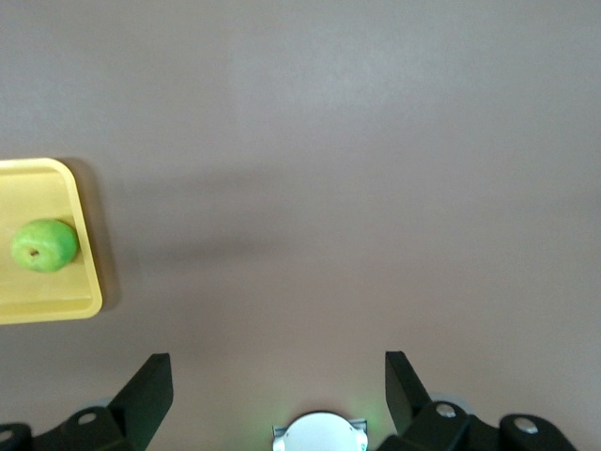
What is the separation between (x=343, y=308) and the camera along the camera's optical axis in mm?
648

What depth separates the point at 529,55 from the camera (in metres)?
0.540

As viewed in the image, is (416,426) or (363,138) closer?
(416,426)

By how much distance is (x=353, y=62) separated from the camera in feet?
1.751

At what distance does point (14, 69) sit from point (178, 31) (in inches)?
9.60

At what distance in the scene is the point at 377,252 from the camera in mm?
620

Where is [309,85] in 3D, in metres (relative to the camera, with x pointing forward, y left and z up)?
(0.540, -0.010, 0.212)

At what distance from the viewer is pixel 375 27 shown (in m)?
0.521

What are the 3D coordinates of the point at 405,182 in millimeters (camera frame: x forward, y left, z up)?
(588, -166, 72)

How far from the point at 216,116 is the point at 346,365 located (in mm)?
494

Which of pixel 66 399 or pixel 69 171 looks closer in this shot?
pixel 69 171

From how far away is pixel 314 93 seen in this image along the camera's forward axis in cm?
54.4

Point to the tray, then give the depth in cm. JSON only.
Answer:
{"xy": [84, 287], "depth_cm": 61.2}

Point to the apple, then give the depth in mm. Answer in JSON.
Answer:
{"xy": [44, 246], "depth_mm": 521}

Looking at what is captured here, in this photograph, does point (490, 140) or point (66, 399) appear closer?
point (490, 140)

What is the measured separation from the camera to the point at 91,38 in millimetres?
512

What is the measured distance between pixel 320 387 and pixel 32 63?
71.1cm

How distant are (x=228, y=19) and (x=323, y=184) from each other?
275 mm

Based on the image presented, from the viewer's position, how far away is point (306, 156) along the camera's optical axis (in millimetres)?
570
